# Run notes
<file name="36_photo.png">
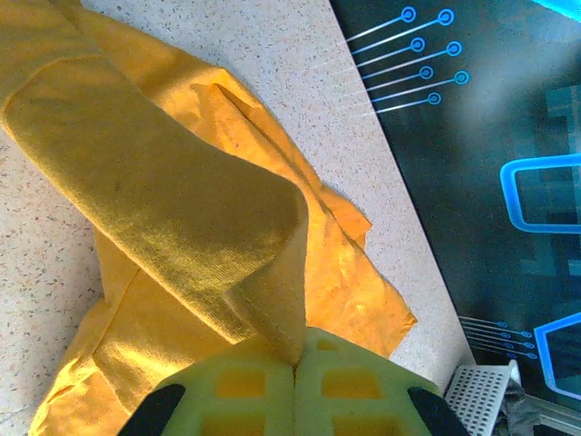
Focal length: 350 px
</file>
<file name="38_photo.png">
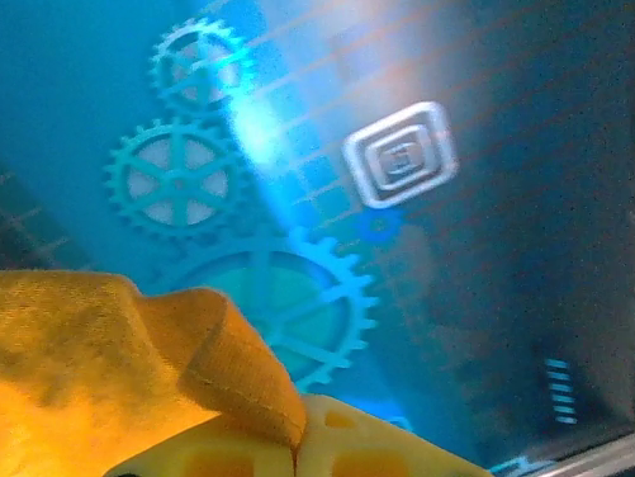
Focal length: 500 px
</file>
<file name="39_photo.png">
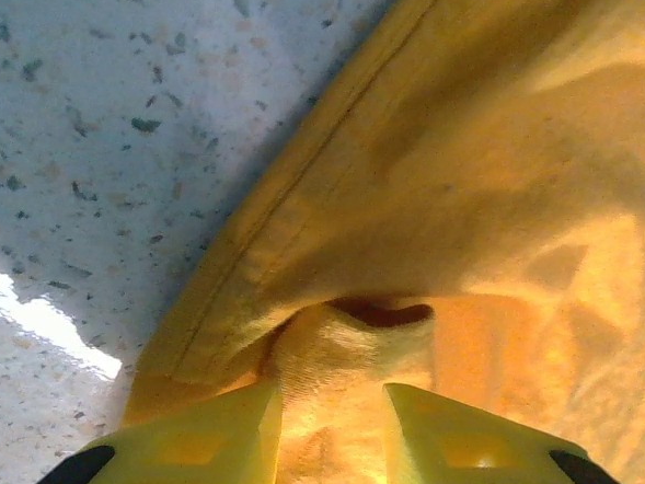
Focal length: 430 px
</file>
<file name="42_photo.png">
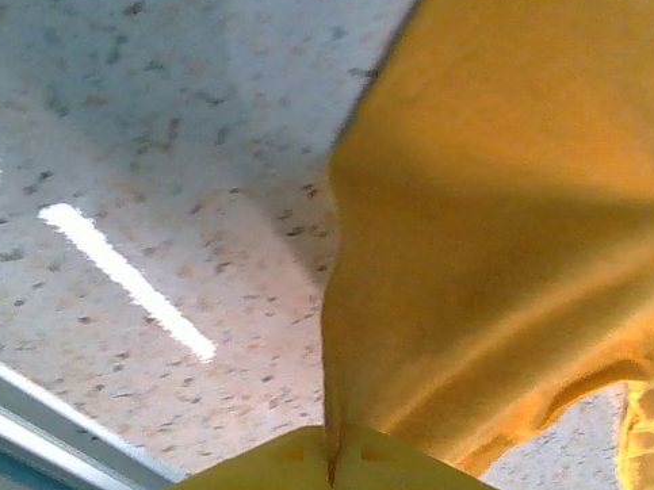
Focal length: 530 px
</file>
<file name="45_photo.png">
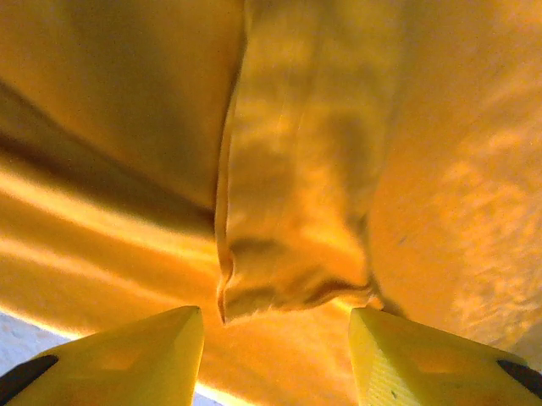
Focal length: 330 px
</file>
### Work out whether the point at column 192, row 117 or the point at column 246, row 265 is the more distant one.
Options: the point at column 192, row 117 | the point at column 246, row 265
the point at column 246, row 265

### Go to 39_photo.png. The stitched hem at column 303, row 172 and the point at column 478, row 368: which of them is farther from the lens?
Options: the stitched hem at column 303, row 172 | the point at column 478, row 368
the point at column 478, row 368

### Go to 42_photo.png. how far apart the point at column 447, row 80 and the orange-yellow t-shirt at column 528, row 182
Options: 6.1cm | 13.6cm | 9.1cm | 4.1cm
4.1cm

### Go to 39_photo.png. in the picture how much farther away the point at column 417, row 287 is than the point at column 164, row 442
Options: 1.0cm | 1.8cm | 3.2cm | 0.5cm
3.2cm

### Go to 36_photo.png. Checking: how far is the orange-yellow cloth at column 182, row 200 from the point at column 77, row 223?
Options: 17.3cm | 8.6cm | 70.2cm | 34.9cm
17.3cm

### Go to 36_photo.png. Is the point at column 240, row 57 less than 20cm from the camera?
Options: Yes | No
No

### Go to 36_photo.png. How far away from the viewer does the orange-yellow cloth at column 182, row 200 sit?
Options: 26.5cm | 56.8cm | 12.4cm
12.4cm

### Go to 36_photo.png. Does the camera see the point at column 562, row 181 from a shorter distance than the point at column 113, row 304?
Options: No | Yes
No

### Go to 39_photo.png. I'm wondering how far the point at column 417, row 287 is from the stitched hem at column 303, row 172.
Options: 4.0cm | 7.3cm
4.0cm

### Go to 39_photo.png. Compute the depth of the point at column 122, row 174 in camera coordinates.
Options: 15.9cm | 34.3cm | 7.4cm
7.4cm

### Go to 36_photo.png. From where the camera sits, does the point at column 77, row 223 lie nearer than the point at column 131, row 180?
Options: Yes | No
No

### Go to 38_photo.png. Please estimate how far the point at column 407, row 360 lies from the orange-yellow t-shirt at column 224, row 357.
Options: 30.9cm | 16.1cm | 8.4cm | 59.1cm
59.1cm

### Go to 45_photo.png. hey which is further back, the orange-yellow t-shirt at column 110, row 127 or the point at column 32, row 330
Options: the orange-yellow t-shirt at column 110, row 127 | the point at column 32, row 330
the point at column 32, row 330

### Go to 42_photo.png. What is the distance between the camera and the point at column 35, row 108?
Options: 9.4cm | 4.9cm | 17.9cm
9.4cm

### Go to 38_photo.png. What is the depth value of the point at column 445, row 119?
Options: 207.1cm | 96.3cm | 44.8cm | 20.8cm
44.8cm

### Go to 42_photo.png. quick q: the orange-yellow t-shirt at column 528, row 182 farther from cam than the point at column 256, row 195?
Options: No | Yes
Yes

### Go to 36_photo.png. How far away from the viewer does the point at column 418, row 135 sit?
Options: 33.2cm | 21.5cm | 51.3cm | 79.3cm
51.3cm

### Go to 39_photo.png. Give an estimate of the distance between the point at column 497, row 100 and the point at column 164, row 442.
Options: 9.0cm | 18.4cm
9.0cm

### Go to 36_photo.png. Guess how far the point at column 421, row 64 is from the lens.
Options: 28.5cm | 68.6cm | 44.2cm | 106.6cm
44.2cm

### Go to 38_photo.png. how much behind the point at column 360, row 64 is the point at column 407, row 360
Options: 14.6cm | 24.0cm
24.0cm

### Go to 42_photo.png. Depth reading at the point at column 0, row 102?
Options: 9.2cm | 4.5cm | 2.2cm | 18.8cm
9.2cm

